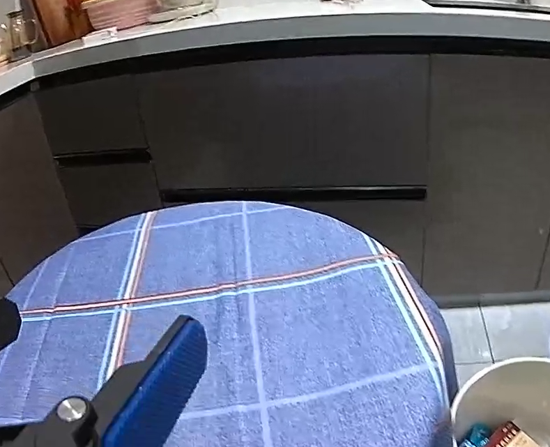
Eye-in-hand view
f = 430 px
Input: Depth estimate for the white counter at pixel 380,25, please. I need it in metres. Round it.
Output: 0.76 metres.
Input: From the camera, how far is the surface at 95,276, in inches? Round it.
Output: 21 inches.
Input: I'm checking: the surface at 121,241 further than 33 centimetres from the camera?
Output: Yes.
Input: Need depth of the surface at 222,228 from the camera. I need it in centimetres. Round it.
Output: 59 centimetres.
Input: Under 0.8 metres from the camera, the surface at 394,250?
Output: No.
